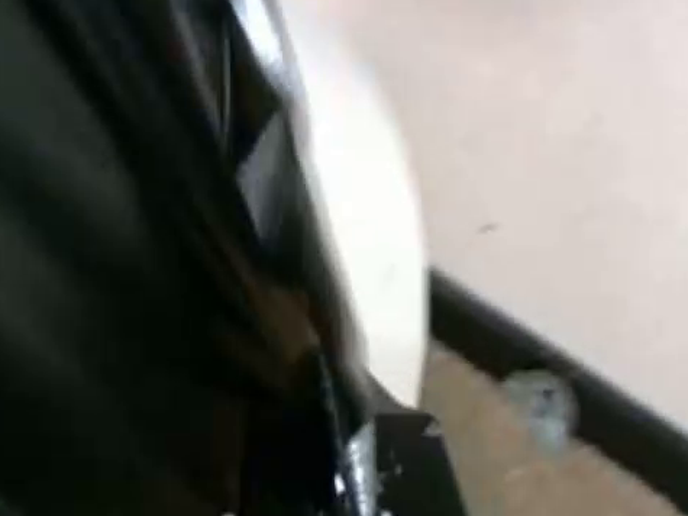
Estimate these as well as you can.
1. The spot at (594, 183) or the spot at (443, 207), farther from camera?
spot at (443, 207)
2. From the camera's point of view, which is nearer: the spot at (590, 34) or the spot at (559, 286)?
spot at (590, 34)
3. Please determine how far apart the spot at (600, 342) and the spot at (590, 34) are. (Unit: centimetres) Digits only.
18.7
